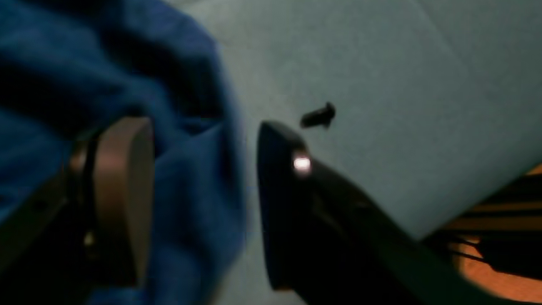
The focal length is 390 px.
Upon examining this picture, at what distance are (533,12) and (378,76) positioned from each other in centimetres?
11.1

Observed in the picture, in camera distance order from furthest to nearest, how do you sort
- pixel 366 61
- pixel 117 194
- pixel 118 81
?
pixel 366 61
pixel 118 81
pixel 117 194

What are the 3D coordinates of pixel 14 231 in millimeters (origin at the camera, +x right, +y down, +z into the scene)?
(-46, 14, 63)

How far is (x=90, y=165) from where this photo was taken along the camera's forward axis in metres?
0.078

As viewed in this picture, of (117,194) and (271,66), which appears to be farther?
(271,66)

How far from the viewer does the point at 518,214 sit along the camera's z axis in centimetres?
45.3

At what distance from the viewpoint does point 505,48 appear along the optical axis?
9.97 inches

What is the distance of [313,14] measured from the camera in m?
0.225

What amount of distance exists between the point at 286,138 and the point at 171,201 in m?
0.098

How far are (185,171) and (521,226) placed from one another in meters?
0.417

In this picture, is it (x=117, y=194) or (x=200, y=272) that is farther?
(x=200, y=272)

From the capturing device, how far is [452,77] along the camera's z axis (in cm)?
24.0

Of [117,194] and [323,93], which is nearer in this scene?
[117,194]

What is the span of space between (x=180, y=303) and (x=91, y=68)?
113 millimetres

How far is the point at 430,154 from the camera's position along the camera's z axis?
226 millimetres

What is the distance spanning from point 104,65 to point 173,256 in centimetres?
9.3

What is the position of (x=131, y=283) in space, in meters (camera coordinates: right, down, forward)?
(-0.033, 0.031, 0.088)

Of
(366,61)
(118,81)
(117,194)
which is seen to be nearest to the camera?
(117,194)

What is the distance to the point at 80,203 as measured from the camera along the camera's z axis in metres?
0.076

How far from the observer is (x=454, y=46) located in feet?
0.801

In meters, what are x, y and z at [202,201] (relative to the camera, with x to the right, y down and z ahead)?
(-0.033, 0.023, 0.182)

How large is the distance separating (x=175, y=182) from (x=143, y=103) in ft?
0.131

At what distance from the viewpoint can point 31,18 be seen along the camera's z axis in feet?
0.524
